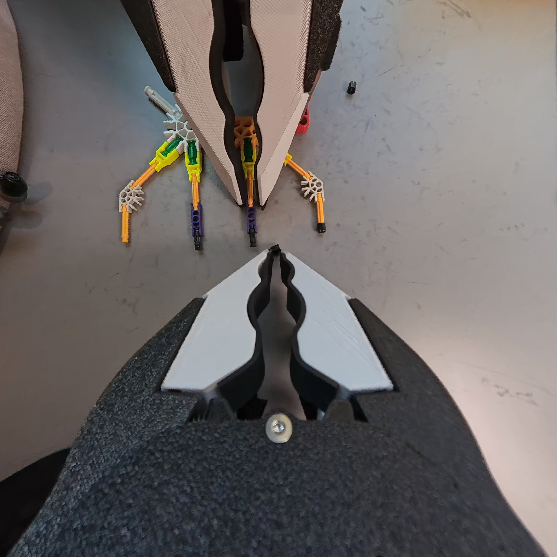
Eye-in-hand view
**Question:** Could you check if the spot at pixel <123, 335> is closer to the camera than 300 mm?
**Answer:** Yes.

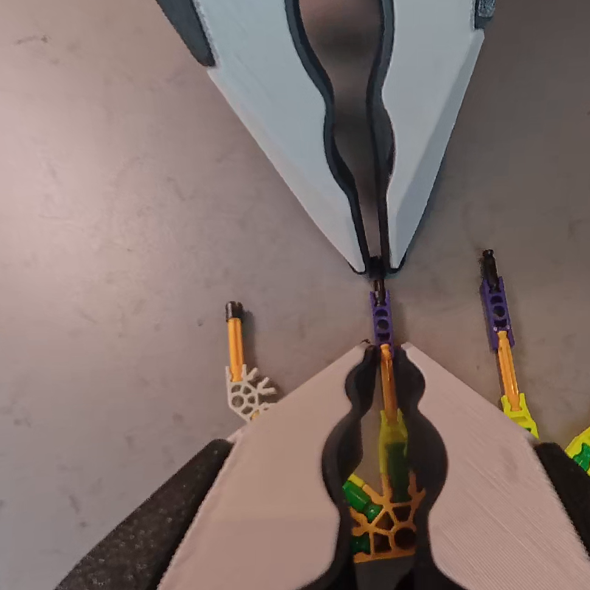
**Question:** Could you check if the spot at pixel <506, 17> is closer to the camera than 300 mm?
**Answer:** Yes.

